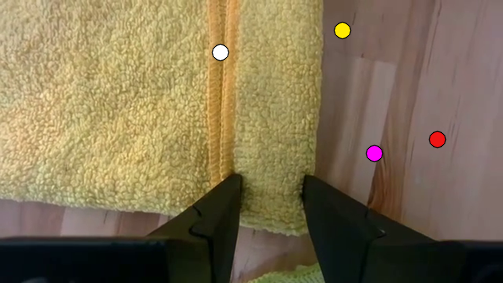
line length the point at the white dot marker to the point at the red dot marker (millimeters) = 94
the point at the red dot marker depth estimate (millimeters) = 101
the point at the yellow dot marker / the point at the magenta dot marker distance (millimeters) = 50
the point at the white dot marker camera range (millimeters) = 106
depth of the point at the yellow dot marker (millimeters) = 100
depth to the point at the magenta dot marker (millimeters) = 101
